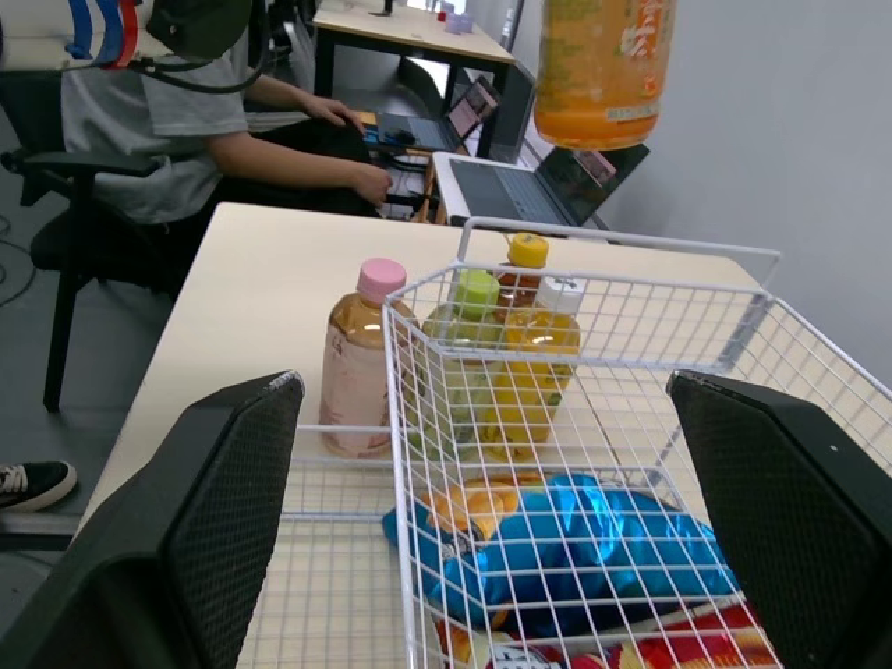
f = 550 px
Which of the laptop at pixel column 572, row 181 or the green cap at pixel column 478, row 286 leaves more empty space between itself and the bottom of the image?
=> the laptop
Considering only the green cap at pixel column 478, row 286 and the laptop at pixel column 572, row 181, is the green cap at pixel column 478, row 286 in the foreground or the background?
=> the foreground
